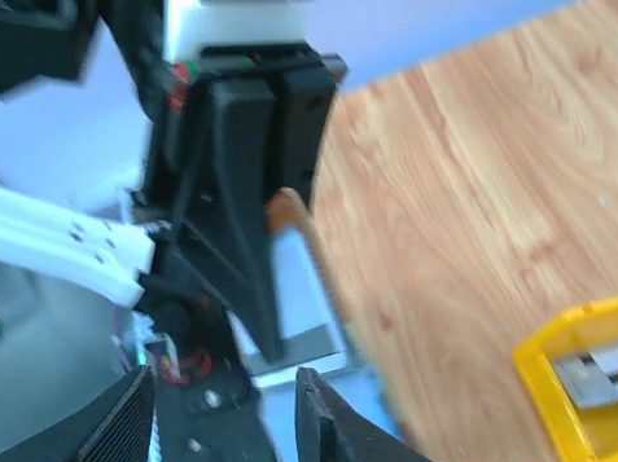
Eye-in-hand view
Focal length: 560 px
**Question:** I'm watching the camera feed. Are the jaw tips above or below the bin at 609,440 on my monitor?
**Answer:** above

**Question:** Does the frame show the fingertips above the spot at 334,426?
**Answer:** yes

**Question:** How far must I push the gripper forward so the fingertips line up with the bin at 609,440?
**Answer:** 5.0 inches

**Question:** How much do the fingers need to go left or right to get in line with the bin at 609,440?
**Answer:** right: 11.8 inches

